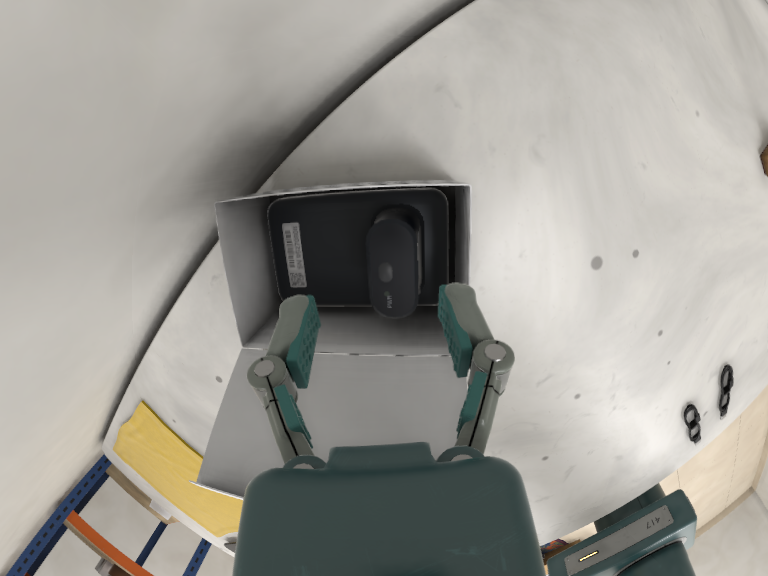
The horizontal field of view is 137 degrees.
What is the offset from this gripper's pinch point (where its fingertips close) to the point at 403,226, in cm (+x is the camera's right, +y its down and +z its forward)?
(1.3, -4.6, 5.8)

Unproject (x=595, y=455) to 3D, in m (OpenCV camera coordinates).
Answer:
(0.273, 0.216, 0.312)

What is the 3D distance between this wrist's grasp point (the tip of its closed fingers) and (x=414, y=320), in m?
0.123

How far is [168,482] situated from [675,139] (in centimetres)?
92.1

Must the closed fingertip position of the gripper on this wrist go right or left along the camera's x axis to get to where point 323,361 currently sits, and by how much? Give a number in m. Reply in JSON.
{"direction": "left", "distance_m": 0.036}

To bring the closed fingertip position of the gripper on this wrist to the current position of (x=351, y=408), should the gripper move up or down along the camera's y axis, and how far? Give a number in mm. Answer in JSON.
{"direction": "down", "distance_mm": 57}

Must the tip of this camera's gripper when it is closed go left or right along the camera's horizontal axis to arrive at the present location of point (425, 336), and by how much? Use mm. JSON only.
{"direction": "right", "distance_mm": 30}

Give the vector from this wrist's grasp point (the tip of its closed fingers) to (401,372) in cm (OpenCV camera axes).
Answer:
(1.3, 3.9, 6.8)

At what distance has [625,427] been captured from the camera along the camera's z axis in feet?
0.959

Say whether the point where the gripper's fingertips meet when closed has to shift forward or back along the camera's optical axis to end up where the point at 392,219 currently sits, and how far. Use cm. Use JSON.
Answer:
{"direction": "forward", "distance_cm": 5.9}

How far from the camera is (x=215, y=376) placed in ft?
1.078

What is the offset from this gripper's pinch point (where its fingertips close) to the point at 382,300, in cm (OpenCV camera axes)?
(0.1, -0.4, 7.5)

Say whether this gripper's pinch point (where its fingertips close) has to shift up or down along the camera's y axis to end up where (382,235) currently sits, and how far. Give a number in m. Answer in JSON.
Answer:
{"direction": "up", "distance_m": 0.041}

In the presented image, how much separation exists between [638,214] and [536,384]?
7.38 inches

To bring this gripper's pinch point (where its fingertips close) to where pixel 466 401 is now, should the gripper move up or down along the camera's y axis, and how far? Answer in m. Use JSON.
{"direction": "down", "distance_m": 0.019}

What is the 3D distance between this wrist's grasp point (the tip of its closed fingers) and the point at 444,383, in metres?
0.083

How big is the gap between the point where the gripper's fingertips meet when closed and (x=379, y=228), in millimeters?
74

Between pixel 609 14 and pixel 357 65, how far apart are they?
0.229m

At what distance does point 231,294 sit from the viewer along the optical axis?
19.7 centimetres

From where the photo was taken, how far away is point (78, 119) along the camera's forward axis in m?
0.061
